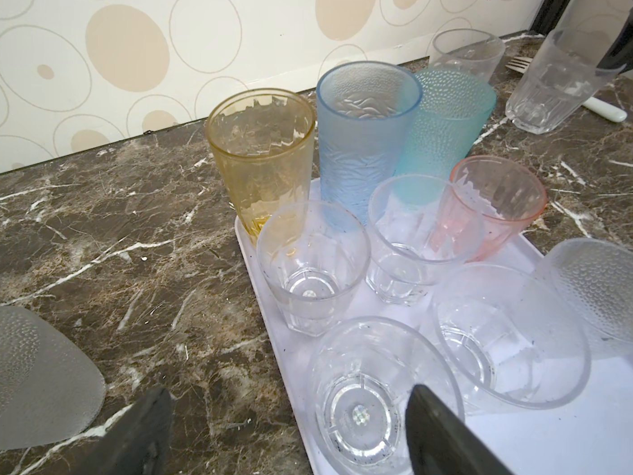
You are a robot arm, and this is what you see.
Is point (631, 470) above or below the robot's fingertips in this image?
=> below
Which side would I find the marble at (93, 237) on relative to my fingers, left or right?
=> left
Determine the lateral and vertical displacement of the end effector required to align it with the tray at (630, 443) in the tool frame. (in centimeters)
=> 25 to the right / 13 down
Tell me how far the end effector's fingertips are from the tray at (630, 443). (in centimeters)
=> 29
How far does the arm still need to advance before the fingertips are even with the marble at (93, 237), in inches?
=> 10
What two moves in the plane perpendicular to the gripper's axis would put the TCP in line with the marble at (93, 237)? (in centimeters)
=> 23 to the left / 8 down
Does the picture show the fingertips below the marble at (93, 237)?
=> yes
